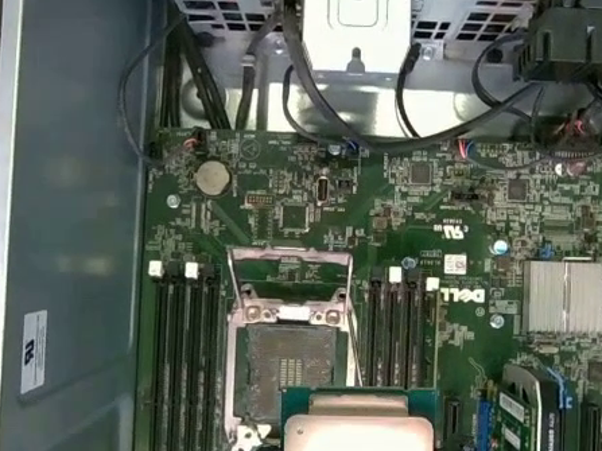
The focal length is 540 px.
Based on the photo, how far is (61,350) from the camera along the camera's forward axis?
0.754 ft

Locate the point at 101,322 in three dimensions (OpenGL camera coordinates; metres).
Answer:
(-0.100, -0.049, -0.272)

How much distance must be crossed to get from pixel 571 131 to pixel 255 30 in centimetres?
19.9

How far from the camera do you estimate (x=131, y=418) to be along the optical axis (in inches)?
12.39

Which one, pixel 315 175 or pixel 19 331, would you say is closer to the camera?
pixel 19 331

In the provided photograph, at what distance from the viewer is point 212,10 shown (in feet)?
1.01

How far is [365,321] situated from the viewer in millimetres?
312

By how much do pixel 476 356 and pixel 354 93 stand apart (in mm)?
176

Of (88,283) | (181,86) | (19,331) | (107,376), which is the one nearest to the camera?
(19,331)

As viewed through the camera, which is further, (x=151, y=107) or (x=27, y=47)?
(x=151, y=107)

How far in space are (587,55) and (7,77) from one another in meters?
0.24

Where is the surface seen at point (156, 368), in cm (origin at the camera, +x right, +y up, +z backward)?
(-8.4, -8.4, -31.3)

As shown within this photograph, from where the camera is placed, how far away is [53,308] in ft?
0.73

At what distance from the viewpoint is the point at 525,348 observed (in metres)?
0.31

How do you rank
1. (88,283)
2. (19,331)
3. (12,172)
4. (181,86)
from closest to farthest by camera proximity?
(12,172) < (19,331) < (88,283) < (181,86)

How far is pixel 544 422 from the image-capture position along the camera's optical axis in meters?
0.24

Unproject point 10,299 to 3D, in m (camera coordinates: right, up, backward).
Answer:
(-0.095, -0.024, -0.177)

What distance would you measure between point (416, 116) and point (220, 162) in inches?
4.89

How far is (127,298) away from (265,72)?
6.34 inches

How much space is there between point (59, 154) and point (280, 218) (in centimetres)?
13.4

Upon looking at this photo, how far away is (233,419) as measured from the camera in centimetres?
31.1

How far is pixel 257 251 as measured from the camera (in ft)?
1.04
